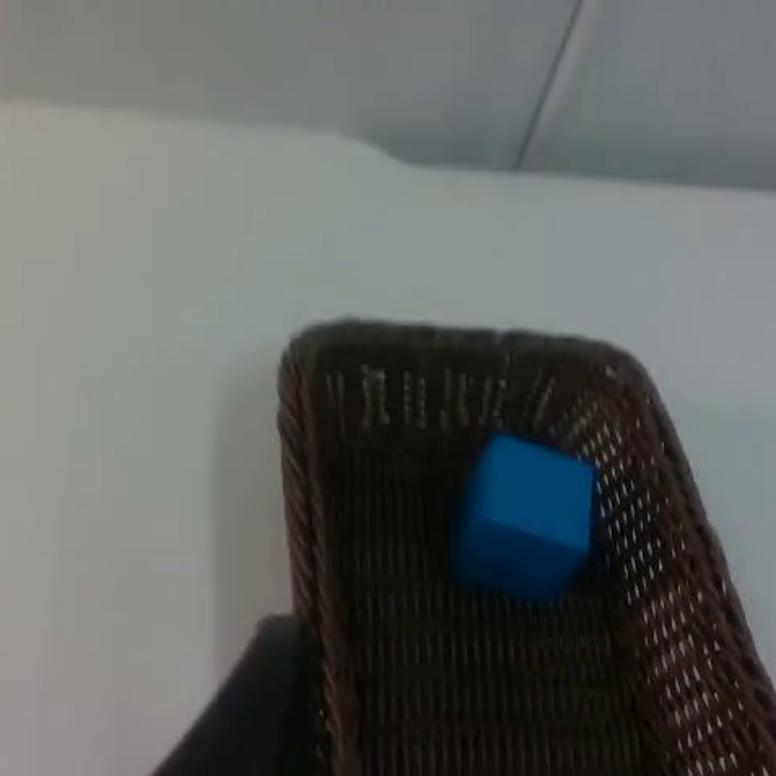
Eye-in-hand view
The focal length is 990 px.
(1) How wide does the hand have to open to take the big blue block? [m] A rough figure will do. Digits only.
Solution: 0.06
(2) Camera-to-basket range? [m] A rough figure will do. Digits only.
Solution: 0.46
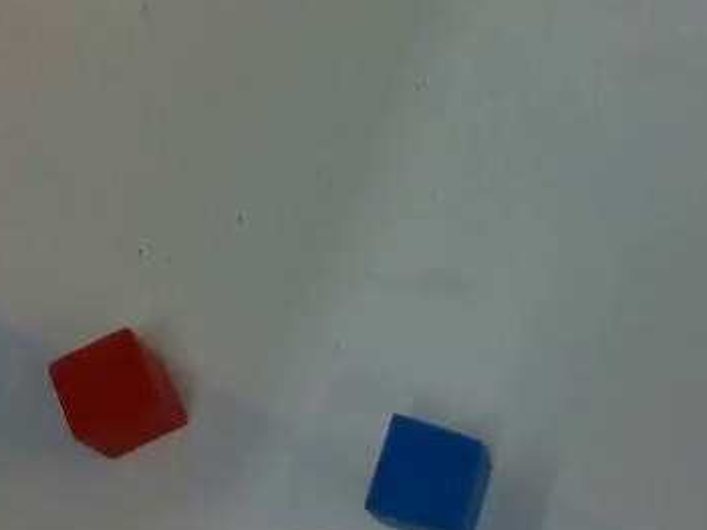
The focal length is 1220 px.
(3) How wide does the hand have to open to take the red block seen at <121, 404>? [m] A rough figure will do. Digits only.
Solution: 0.03
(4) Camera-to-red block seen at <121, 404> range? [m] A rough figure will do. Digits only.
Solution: 0.37
